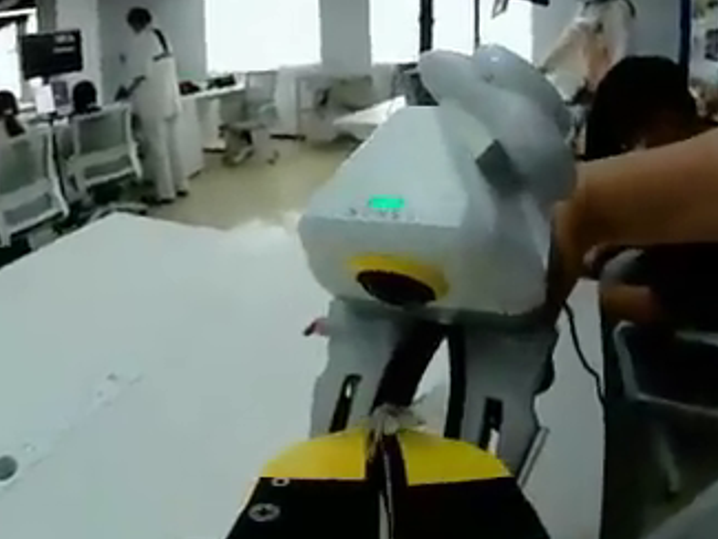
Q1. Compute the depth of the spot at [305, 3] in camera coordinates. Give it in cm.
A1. The camera is 468.5 centimeters from the spot at [305, 3].

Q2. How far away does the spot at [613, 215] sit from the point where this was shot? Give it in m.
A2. It's roughly 0.197 meters from the lens.

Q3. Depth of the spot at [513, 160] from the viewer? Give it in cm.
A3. I'd estimate 11.9 centimeters.

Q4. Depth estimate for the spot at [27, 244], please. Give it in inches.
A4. Looks like 90.1 inches.

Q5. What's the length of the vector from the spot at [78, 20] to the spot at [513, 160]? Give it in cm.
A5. It comes to 708.9 centimeters.

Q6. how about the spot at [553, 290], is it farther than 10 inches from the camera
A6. no

